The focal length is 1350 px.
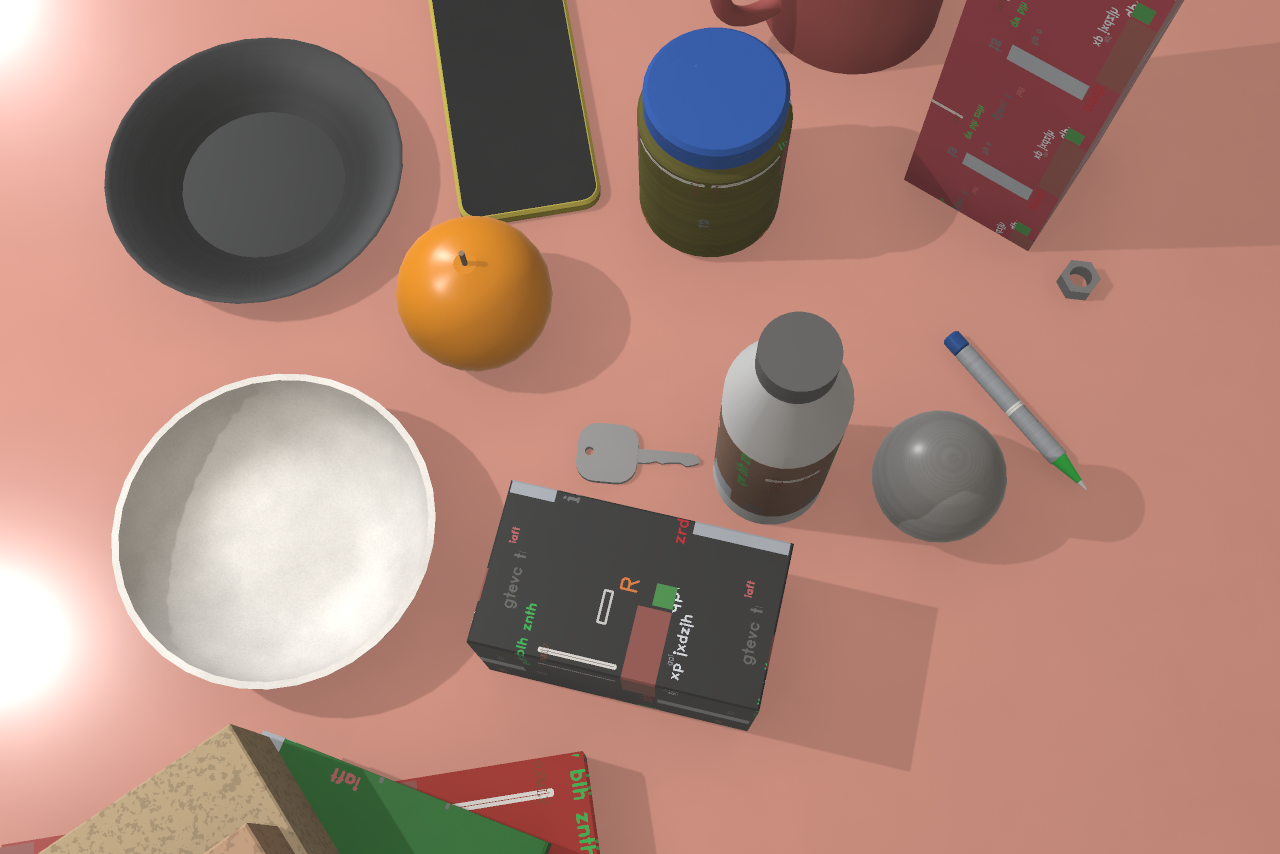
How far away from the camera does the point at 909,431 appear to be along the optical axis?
0.568 meters

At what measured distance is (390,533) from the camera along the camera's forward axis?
599 mm

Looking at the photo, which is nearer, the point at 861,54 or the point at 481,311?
the point at 481,311

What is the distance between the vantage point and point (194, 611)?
1.917 ft

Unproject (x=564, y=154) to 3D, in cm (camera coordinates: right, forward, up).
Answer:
(-3.7, 65.6, 13.2)

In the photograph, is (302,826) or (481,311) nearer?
(302,826)

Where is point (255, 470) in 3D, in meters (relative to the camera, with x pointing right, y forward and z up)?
(-0.174, 0.611, -0.020)

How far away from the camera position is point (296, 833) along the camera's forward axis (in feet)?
1.547

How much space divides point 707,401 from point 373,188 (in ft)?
0.622

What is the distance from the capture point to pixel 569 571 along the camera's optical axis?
0.523m

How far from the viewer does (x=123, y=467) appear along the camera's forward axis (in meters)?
0.618

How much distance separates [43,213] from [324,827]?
1.112 ft

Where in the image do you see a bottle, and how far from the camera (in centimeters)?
(782, 419), 49.1 centimeters

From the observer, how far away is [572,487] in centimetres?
61.2

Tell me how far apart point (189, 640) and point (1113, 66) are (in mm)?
435

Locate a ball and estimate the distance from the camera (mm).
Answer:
[939,476], 554 mm

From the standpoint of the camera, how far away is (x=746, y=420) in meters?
0.502

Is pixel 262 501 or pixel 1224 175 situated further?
pixel 1224 175

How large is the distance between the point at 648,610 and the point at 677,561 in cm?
2.2
